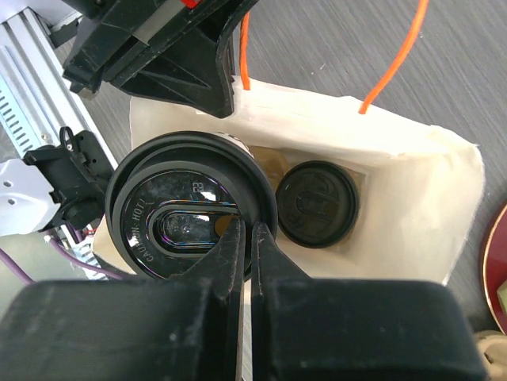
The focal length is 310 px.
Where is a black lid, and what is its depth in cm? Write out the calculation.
Position in the image: (318, 196)
Edges: (317, 161), (317, 248)
Apparent size = 248 - 161 = 87 px
Actual size ≈ 8.6 cm
Depth = focal length × actual size / apparent size = 310 × 8.6 / 87 = 30.6 cm
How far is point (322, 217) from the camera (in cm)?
31.0
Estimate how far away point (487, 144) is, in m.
0.431
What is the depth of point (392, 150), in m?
0.224
